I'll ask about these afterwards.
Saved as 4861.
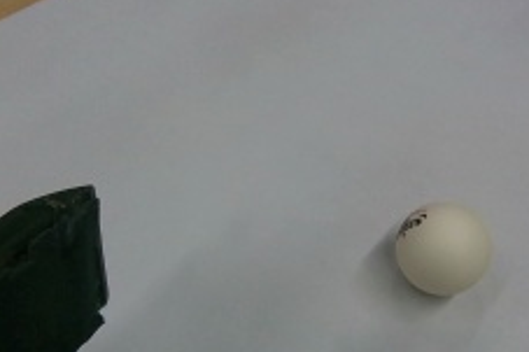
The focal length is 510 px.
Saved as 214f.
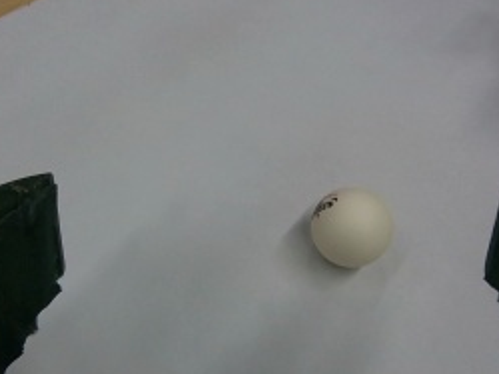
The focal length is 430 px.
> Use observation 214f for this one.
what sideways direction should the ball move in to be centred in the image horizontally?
left
